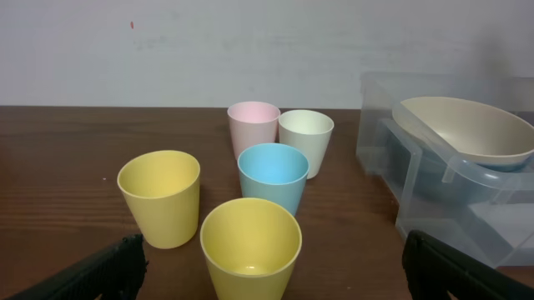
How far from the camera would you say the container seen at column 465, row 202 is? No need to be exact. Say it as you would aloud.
Nine inches.

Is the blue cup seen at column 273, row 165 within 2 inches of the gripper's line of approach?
No.

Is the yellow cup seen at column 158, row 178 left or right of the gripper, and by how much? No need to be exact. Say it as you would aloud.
Left by five inches.

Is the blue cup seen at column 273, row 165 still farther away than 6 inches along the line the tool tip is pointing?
Yes.

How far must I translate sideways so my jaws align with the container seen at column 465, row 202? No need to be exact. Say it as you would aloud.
Right by seven inches.

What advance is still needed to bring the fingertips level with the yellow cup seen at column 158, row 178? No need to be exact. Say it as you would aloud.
Seven inches.

